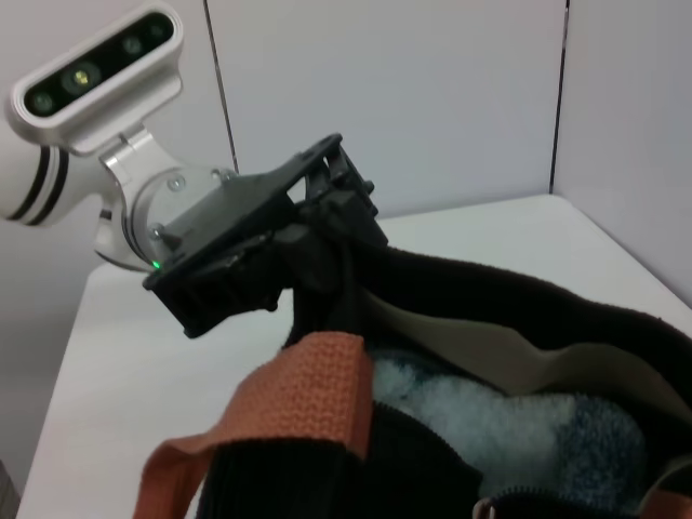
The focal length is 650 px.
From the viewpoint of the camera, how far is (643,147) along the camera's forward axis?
0.69 m

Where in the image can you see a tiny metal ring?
(486, 508)

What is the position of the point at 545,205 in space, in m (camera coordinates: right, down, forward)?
(0.252, -0.073, 0.864)

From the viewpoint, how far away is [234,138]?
0.80m

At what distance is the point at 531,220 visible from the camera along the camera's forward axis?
834mm

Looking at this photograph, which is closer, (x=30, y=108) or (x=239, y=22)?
(x=30, y=108)

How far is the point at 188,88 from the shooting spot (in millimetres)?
760

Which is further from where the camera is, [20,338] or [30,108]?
[20,338]

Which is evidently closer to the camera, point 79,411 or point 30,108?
point 30,108

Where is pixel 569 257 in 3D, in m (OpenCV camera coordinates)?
(0.245, -0.004, 0.747)

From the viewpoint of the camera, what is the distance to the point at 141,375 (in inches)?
25.19

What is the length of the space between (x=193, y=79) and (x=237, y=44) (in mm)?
65

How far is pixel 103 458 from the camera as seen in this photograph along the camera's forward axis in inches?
21.69

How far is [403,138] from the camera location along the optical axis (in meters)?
0.83

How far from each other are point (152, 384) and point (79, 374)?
0.266 ft

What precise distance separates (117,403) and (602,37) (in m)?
0.64

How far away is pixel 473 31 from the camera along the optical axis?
0.78m

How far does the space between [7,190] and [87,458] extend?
0.846 feet
